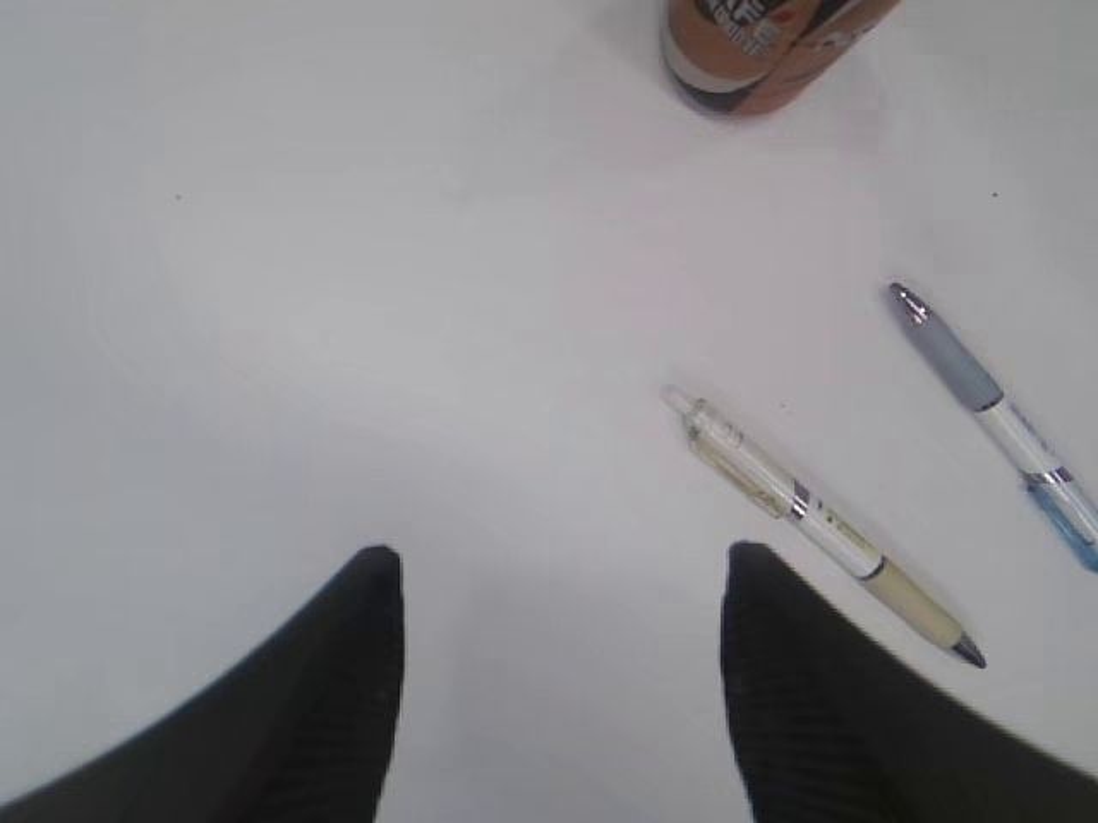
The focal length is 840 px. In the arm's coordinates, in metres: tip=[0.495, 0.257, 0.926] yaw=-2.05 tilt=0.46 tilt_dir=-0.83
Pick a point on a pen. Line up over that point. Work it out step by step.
Pen: at (714, 438)
Where the gripper would land: (476, 510)
Offset right in the picture ≈ 0.080 m
Offset up in the picture ≈ 0.024 m
Picture right, in the arm's axes = (cos(yaw), sin(yaw)) = (cos(-2.05), sin(-2.05)) = (-0.461, -0.887)
Picture up, in the arm's axes = (-sin(yaw), cos(yaw)) = (0.887, -0.461)
Move = offset right × picture right + offset up × picture up = 0.080 × (-0.461, -0.887) + 0.024 × (0.887, -0.461) = (-0.016, -0.082) m
New position = tip + move = (0.495, 0.257) + (-0.016, -0.082) = (0.479, 0.175) m
Length of the move = √((-0.016)² + (-0.082)²) = 0.084 m
Lined up already (within 0.02 m)? 0.084 ≥ 0.02, so no
